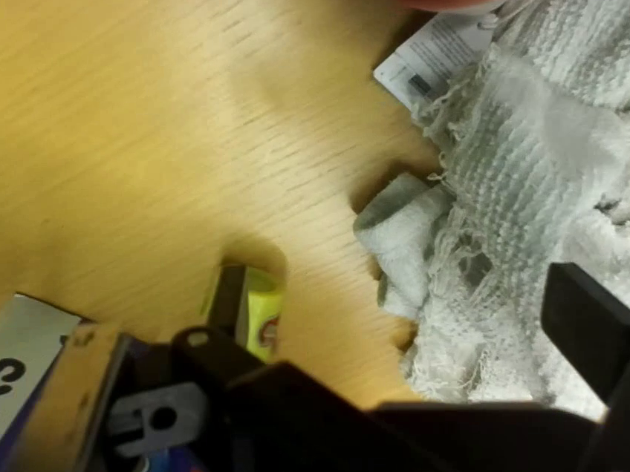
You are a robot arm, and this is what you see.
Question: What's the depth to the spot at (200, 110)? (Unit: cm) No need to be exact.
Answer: Around 26cm.

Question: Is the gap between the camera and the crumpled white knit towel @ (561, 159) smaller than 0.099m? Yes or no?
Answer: No.

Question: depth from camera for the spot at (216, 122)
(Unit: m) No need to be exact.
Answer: Around 0.27m.

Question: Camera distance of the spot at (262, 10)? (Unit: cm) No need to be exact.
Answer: Around 25cm.

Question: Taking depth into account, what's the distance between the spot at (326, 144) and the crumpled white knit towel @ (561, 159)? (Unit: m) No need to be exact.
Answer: Around 0.11m.

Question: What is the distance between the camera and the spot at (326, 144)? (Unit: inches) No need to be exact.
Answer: Around 11in.

